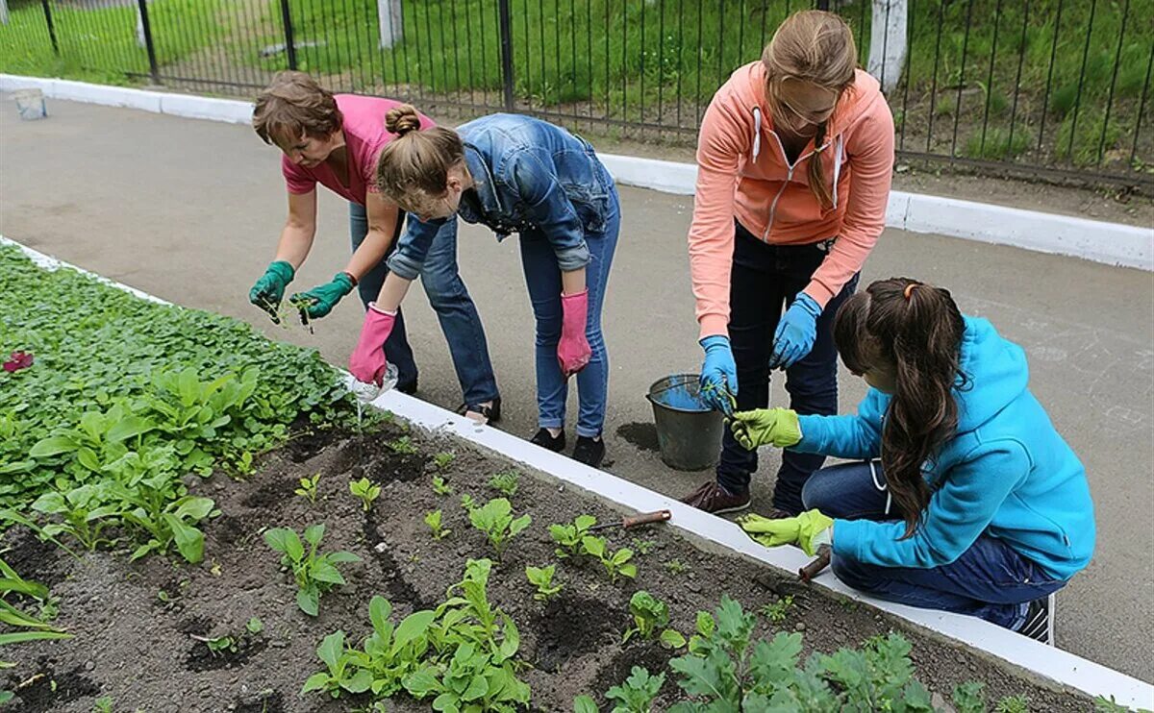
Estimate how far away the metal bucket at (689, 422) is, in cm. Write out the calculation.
Edge pixels: (686, 373), (686, 471)
True size ≈ 33.0 cm
Size in pixels = 471 − 373 = 98 px
Focal length ≈ 960 px
Depth = focal length × true size / size in pixels = 960 × 33.0 / 98 = 323.3 cm
